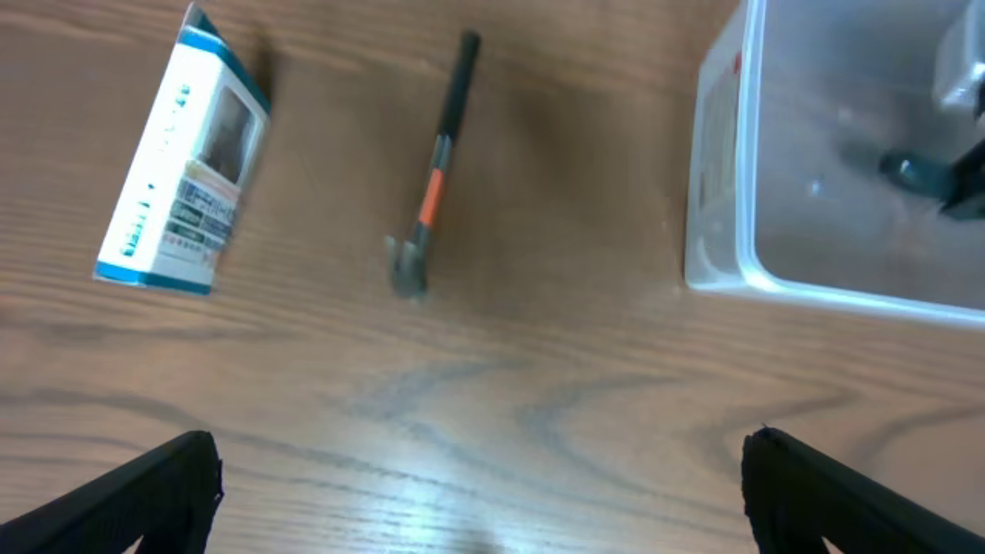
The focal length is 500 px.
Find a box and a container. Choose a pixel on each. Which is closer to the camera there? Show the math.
Box: at (170, 231), depth: about 25.1 cm
Container: at (808, 236), depth: about 33.1 cm
Comparison: 25.1 < 33.1
Answer: box
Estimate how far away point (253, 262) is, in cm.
31.7
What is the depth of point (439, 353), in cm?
31.4
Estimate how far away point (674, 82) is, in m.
0.346
